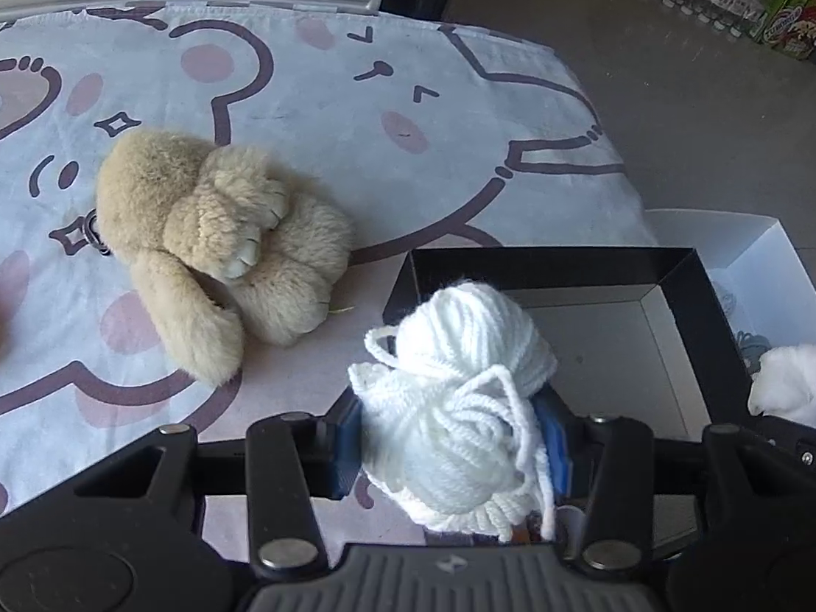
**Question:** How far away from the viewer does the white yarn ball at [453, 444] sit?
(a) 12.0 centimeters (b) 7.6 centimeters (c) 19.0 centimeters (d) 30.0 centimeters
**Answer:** (a)

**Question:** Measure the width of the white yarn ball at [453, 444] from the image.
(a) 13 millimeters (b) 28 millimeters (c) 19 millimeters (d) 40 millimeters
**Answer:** (d)

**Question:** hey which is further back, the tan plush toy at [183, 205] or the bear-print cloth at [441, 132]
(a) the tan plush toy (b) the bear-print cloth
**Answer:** (b)

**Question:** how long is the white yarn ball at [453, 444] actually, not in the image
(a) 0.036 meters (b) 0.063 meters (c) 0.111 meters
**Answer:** (b)

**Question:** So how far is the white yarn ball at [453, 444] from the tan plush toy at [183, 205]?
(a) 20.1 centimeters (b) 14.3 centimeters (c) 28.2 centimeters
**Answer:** (a)

